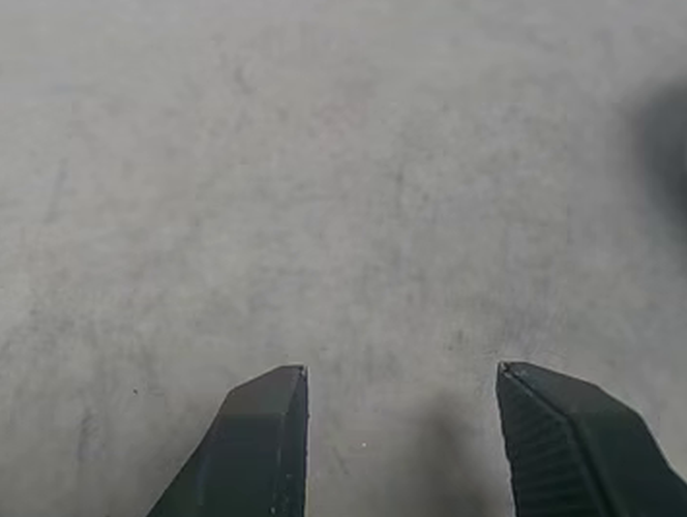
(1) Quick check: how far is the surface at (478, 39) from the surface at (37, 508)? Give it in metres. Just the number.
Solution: 0.125
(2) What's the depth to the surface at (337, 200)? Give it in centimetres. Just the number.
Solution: 12.4
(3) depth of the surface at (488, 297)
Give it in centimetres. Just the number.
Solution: 11.3
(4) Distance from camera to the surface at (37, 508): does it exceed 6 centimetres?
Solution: yes
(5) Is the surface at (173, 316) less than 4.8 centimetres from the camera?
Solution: no
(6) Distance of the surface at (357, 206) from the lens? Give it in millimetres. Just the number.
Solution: 124
